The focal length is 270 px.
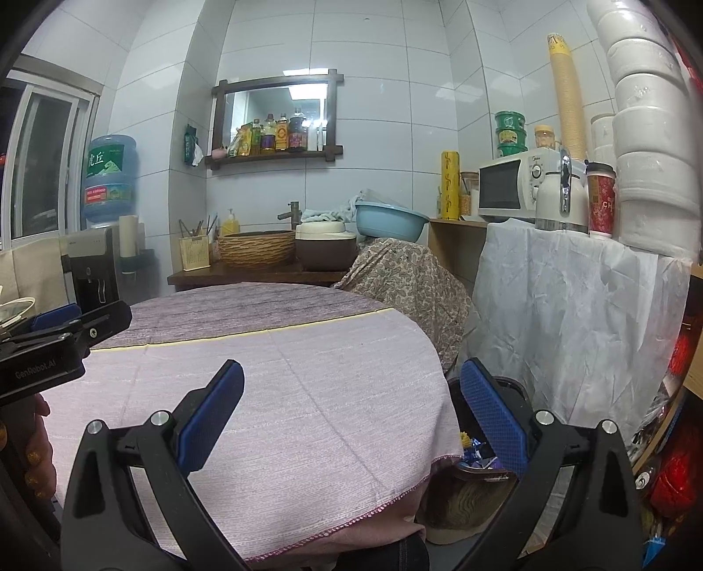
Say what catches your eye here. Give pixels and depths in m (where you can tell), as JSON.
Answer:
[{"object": "dark trash bin", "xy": [479, 466]}, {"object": "white-draped shelf", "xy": [571, 298], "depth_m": 0.451}, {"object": "microwave", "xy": [512, 189], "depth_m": 0.822}, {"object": "patterned cloth", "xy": [403, 281], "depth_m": 1.052}]

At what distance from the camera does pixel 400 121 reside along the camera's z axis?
4.366 feet

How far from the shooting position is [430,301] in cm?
107.6

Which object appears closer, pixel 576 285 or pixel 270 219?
pixel 576 285

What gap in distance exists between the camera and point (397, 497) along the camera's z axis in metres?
0.178

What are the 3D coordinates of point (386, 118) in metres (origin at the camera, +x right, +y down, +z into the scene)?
(0.192, -0.935, 1.323)

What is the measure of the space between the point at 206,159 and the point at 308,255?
914 mm

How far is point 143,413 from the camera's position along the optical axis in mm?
231

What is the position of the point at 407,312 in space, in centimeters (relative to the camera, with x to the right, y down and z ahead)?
(21.4, 11.3, 105.8)

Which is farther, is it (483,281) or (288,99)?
(288,99)

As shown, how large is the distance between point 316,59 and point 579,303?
67.93 inches

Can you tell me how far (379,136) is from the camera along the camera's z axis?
1.347 meters

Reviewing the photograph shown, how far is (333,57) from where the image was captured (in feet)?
3.920

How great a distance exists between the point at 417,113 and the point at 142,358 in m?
1.659

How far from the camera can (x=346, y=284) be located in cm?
103.2

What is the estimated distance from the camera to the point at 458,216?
1.264 m

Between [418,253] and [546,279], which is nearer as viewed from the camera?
[546,279]

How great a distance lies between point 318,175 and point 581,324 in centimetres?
135.2
